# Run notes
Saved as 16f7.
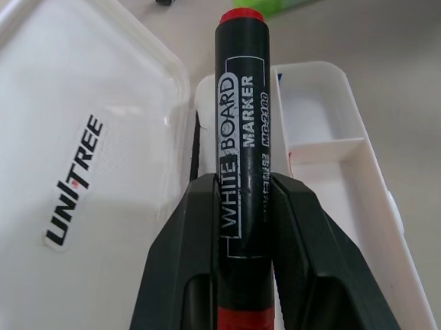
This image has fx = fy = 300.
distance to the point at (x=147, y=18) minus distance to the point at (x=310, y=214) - 0.199 meters
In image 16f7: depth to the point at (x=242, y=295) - 0.086 meters
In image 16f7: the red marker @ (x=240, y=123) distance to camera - 0.091 meters
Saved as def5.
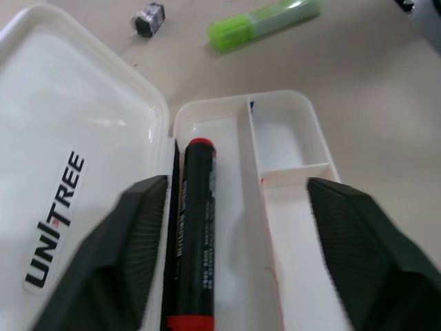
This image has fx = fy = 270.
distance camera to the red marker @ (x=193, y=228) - 0.131 meters
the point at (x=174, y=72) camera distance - 0.238 meters
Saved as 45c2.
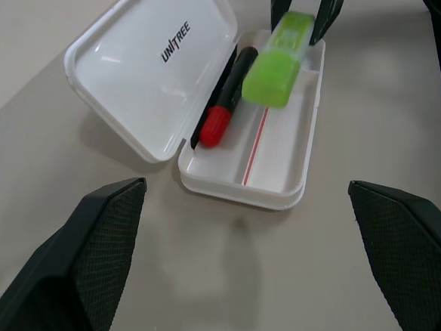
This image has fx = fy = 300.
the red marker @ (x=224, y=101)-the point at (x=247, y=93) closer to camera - the point at (x=247, y=93)
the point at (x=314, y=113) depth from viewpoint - 0.235 meters
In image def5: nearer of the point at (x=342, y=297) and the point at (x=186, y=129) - the point at (x=342, y=297)
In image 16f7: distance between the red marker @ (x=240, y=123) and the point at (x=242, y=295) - 0.050 meters
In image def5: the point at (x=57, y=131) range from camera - 0.115 meters
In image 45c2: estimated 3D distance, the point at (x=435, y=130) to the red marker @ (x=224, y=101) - 0.171 meters
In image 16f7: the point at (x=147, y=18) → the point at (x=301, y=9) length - 0.135 meters
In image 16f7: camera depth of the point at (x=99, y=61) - 0.136 meters
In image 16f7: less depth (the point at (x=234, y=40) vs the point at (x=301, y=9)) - the point at (x=234, y=40)
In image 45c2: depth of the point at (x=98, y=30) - 0.182 meters
